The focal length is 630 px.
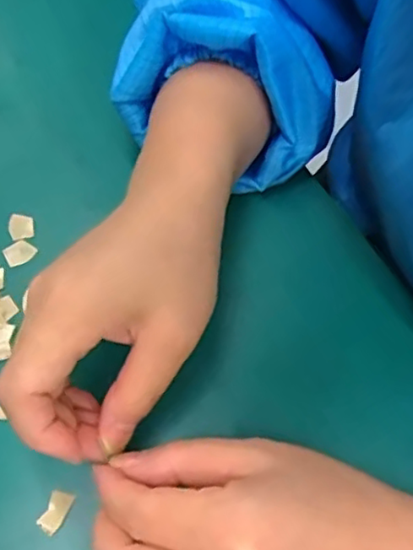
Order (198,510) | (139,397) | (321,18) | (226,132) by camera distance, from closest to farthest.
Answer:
(198,510)
(139,397)
(226,132)
(321,18)

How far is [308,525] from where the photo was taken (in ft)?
0.762

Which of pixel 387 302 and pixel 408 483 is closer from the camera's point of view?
pixel 408 483

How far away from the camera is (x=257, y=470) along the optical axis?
25.2 cm

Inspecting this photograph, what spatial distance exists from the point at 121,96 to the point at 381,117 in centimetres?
14.0

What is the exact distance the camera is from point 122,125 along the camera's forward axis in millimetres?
527

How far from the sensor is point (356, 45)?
0.379 m

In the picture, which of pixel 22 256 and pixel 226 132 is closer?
pixel 226 132

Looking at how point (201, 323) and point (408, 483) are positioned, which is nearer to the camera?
point (201, 323)

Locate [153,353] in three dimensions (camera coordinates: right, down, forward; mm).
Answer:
(-23, 33, 266)

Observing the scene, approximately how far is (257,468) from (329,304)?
0.158 metres

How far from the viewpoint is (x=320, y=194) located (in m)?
0.397

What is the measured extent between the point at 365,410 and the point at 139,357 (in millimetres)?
158

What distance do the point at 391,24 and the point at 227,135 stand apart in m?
0.090

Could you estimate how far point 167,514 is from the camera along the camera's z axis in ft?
0.776

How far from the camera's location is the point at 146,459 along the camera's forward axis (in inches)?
10.61

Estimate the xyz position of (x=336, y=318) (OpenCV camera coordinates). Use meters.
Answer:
(0.079, 0.026, 0.387)

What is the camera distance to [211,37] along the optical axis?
31.5 centimetres

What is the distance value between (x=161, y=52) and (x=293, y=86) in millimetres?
73

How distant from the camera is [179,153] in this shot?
315 millimetres

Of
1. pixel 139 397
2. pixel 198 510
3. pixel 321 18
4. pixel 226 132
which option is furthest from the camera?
pixel 321 18

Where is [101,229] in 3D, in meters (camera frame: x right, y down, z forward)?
(-0.048, -0.021, 0.288)

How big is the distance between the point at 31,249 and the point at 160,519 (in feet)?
0.615
